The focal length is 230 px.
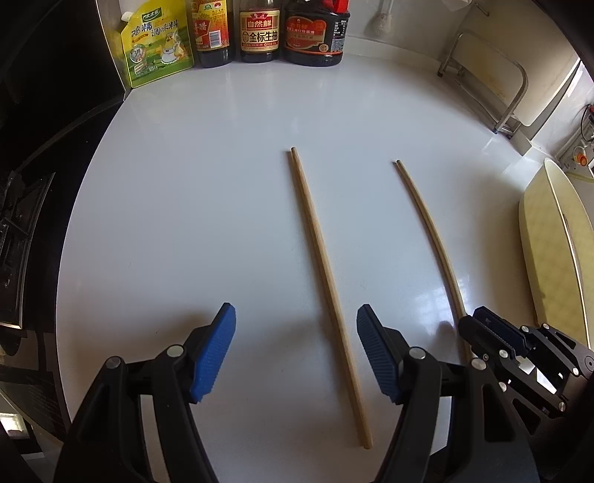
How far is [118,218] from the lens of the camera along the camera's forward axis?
0.16m

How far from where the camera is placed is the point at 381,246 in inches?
6.30

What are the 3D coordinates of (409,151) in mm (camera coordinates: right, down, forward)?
(122, -105, 206)

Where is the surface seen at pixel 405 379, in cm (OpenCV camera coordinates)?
(4.0, 4.7, 6.6)

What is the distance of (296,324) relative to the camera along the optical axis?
0.14m

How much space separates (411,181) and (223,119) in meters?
0.20

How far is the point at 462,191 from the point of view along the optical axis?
19.3 centimetres

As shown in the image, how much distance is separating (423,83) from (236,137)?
1.277 feet

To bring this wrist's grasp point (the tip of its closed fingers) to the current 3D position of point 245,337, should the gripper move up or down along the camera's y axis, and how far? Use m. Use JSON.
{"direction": "down", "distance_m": 0.019}

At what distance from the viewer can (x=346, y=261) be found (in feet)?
0.51

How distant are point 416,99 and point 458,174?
0.524 ft

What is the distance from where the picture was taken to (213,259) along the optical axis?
0.15m

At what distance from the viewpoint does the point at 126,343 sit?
120 millimetres

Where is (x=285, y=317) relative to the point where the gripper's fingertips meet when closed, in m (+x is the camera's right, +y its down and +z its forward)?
(-0.006, 0.008, 0.007)

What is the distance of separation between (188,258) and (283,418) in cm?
12.5

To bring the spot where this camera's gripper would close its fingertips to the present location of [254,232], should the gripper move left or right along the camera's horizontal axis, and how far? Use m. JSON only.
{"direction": "left", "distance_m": 0.029}

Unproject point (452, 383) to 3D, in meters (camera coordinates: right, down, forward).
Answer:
(0.060, 0.052, 0.061)

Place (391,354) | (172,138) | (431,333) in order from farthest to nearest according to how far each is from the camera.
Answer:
(172,138), (431,333), (391,354)

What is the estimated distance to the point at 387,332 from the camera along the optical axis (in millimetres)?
91

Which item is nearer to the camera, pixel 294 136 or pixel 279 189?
pixel 279 189

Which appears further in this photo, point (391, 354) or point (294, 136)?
point (294, 136)

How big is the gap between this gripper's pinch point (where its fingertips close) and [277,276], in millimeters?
27

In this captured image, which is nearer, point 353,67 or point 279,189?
point 279,189

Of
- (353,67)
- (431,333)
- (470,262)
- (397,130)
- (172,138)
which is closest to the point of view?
(431,333)

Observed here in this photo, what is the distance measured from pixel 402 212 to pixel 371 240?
4.3 cm

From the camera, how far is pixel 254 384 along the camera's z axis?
12.0 cm

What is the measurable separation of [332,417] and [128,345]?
14.8 centimetres
